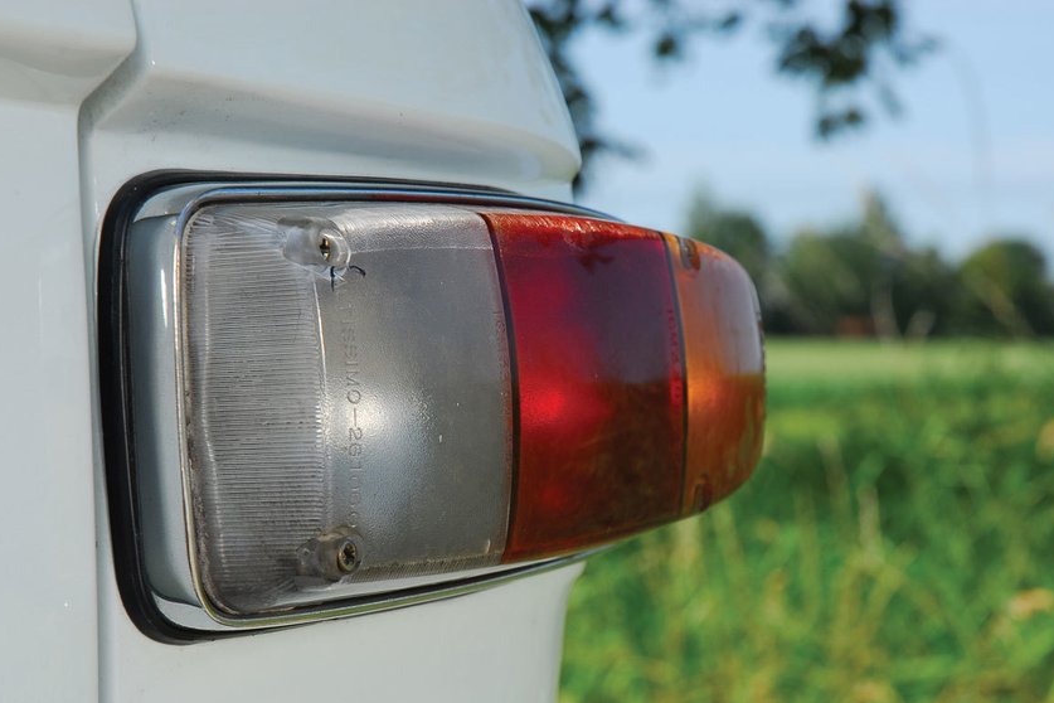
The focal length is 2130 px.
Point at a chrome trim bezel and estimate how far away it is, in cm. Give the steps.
Location: (170, 364)
Edges: (262, 182), (262, 629)
Apparent span = 629 − 182 = 447 px
Actual span ≈ 12.7 cm
Depth = focal length × actual span / apparent span = 2130 × 12.7 / 447 = 60.5 cm
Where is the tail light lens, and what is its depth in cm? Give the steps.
Location: (411, 396)
Edges: (120, 422), (759, 364)
Apparent span = √((759 − 120)² + (422 − 364)²) = 642 px
Actual span ≈ 18.5 cm
Depth = focal length × actual span / apparent span = 2130 × 18.5 / 642 = 61.4 cm
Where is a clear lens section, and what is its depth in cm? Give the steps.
Location: (343, 398)
Edges: (334, 596), (346, 204)
Apparent span = √((346 − 334)² + (596 − 204)²) = 392 px
Actual span ≈ 11.1 cm
Depth = focal length × actual span / apparent span = 2130 × 11.1 / 392 = 60.3 cm
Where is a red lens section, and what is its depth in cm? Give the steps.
Location: (589, 379)
Edges: (582, 218), (597, 541)
Apparent span = √((597 − 582)² + (541 − 218)²) = 323 px
Actual span ≈ 10.1 cm
Depth = focal length × actual span / apparent span = 2130 × 10.1 / 323 = 66.6 cm
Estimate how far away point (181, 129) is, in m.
0.61
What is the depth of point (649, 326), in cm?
68.7
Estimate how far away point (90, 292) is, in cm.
58.7
